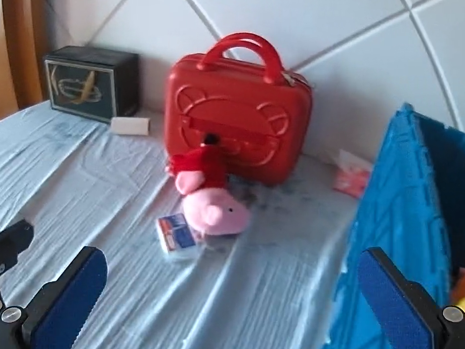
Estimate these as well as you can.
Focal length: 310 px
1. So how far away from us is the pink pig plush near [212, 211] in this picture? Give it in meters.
about 0.487 m
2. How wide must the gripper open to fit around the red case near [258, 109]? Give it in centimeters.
about 28.3 cm
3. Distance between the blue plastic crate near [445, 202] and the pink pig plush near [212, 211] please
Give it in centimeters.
about 40.9 cm
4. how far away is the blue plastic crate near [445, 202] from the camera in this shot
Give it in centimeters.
about 43.5 cm
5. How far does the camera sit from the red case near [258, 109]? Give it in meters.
about 0.556 m
